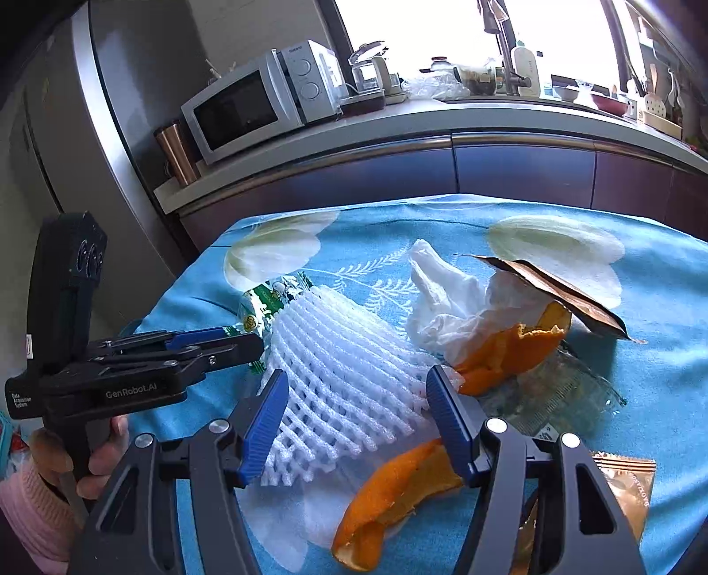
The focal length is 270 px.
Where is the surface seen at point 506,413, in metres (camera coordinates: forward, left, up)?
(0.116, -0.077, -0.055)

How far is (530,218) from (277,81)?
2.168 ft

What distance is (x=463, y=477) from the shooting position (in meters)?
0.064

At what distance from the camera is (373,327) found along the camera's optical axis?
16.2 centimetres

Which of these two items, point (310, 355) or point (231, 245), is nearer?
point (310, 355)

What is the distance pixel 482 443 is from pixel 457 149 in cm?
52.0

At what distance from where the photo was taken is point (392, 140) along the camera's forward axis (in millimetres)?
449

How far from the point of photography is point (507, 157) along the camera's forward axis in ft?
1.353

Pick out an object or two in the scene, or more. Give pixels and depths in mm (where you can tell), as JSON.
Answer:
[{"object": "gold packet", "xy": [628, 486]}, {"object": "white foam fruit net", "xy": [345, 367]}, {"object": "steel fridge", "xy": [110, 132]}, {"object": "copper cup", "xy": [176, 150], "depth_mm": 530}, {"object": "brown foil pouch", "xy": [552, 288]}, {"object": "kitchen counter", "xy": [398, 128], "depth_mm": 426}]

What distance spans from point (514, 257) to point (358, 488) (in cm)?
19.8

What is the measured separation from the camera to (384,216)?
0.890 feet

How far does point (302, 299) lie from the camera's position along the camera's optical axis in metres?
0.189

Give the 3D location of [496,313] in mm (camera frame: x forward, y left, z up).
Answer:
(134, -76, -4)

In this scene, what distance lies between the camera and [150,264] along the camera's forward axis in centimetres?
65.1

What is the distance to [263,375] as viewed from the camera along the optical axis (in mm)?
169

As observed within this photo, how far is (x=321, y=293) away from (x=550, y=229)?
0.668 ft

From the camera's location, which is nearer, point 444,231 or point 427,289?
point 427,289

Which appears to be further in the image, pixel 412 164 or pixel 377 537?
pixel 412 164
